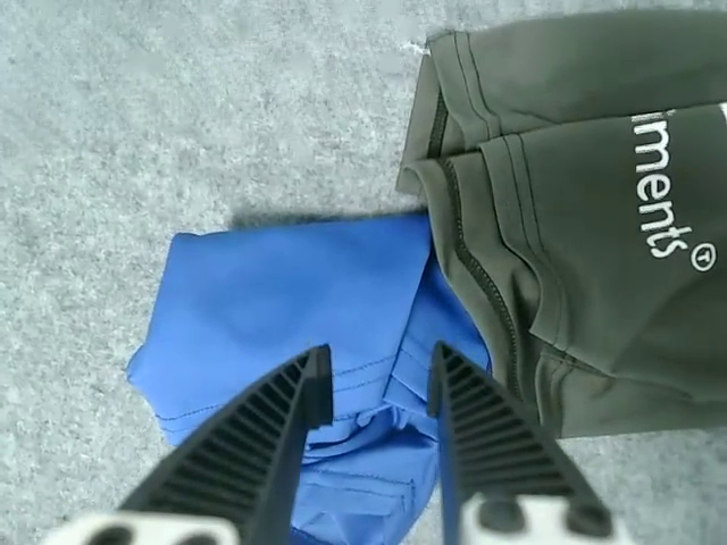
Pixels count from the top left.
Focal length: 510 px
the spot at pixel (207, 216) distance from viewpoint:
11.1 inches
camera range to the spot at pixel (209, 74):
11.0 inches
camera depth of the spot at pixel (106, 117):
11.4 inches
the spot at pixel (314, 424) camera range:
4.8 inches
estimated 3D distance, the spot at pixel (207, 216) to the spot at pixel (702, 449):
10.8 inches
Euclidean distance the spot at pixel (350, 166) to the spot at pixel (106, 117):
5.7 inches
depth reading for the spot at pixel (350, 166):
10.5 inches
